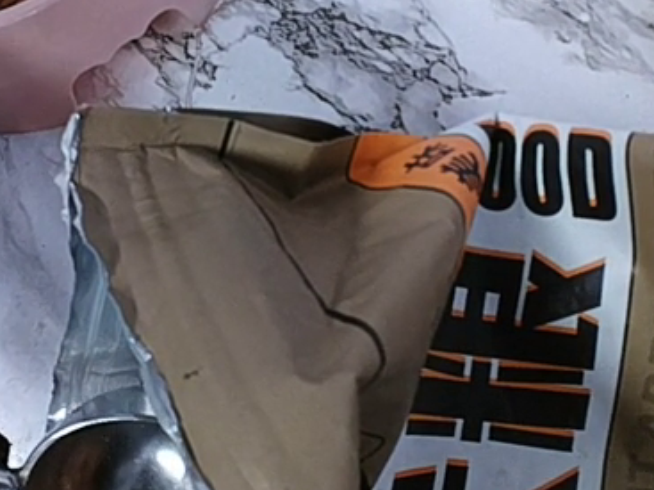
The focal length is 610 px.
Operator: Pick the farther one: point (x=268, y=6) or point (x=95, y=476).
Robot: point (x=268, y=6)
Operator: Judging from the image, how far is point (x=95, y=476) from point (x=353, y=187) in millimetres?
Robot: 85 millimeters
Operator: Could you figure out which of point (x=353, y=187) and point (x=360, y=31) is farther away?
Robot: point (x=360, y=31)
